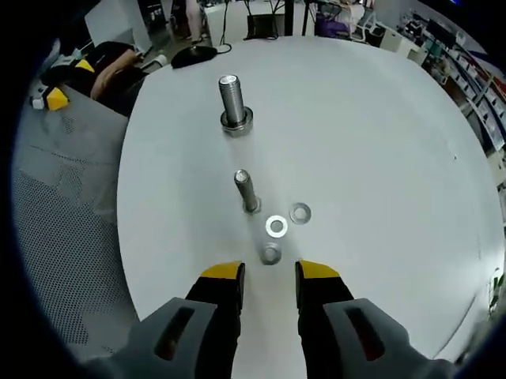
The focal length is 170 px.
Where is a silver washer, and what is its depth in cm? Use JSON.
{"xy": [277, 234], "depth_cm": 14.3}
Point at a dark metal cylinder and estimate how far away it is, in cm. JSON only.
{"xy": [229, 83], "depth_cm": 11.8}
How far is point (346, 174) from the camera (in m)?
0.16
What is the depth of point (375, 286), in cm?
11.8
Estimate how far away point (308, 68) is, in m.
0.24
